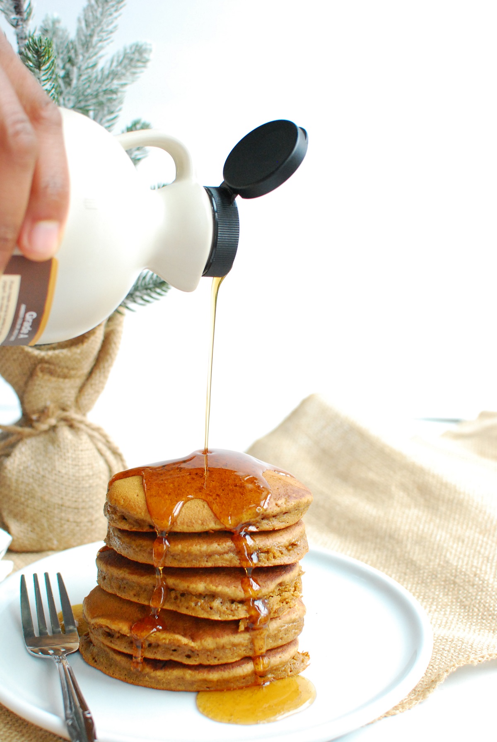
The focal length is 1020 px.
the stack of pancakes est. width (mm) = 108
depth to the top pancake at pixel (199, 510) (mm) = 468
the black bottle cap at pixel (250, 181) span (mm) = 79
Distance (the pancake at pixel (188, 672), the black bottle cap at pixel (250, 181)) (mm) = 223
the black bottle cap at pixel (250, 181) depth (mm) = 458
